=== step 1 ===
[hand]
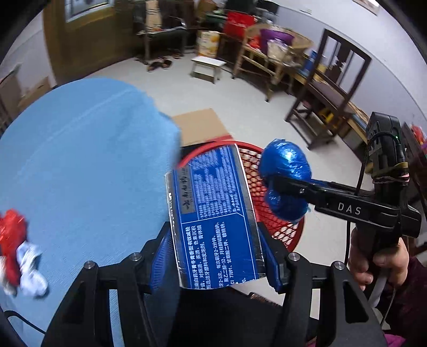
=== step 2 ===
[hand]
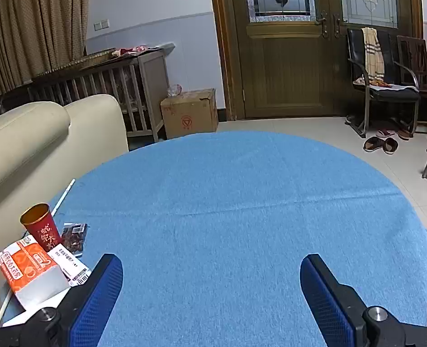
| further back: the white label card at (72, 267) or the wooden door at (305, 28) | The wooden door |
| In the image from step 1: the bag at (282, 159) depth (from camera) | 7.6 inches |
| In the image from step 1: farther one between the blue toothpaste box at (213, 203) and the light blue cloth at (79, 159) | The light blue cloth |
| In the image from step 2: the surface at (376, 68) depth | 85.8 inches |
